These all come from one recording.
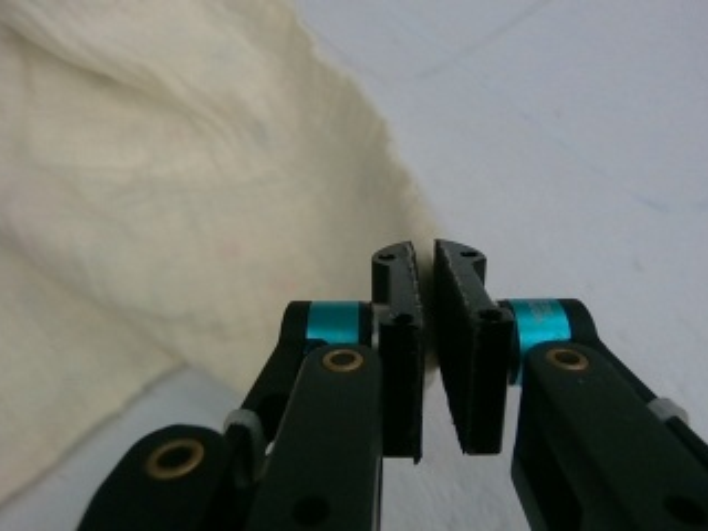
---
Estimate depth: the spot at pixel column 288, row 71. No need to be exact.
0.21 metres
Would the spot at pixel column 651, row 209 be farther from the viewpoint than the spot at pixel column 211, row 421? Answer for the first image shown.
yes
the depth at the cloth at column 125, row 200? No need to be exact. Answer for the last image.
0.19 metres
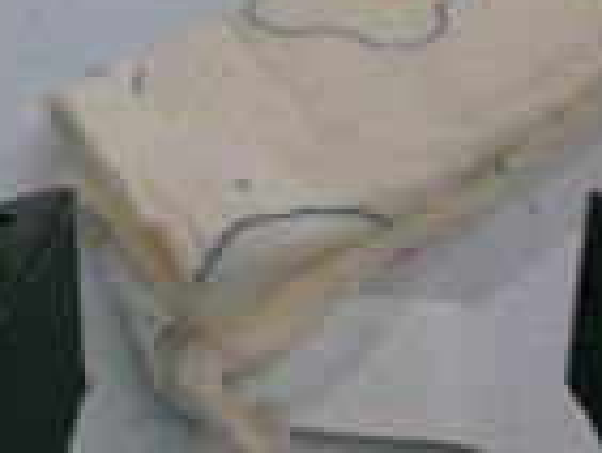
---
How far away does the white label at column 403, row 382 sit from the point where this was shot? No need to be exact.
0.19 metres
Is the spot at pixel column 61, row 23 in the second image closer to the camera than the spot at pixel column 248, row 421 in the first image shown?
no
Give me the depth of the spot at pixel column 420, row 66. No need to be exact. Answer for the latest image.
0.21 metres
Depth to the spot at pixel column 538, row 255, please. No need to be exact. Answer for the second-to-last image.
0.17 metres
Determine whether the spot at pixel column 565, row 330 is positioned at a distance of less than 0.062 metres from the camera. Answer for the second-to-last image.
no
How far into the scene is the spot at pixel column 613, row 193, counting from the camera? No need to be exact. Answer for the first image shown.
0.18 metres
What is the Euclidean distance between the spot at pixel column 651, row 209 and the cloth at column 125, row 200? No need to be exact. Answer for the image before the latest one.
0.20 metres
